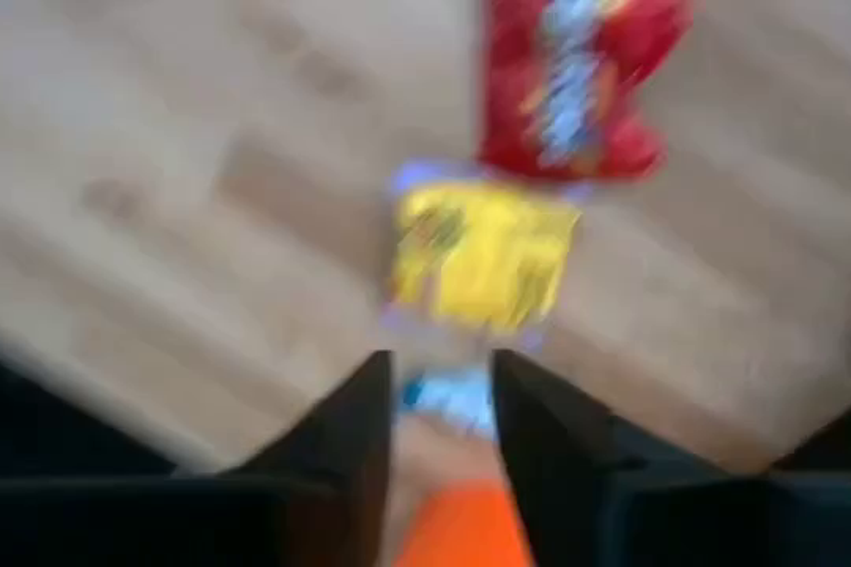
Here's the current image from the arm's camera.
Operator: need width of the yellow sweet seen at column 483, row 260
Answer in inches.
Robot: 3.0 inches
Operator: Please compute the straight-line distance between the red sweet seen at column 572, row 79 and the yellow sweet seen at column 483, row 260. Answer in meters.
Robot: 0.082 meters
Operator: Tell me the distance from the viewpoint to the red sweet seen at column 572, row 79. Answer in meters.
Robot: 0.181 meters
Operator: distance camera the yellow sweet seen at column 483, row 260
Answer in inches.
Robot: 9.0 inches
